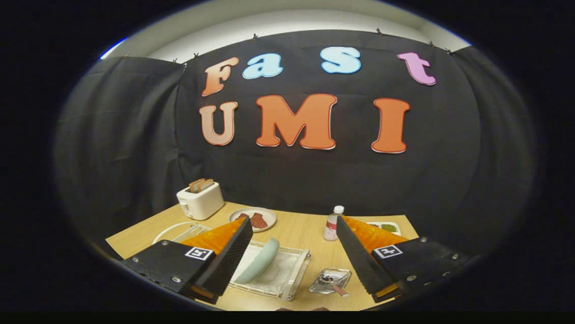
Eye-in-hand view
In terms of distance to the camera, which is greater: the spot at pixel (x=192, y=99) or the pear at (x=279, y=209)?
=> not in the image
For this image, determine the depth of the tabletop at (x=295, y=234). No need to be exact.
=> around 0.59 m
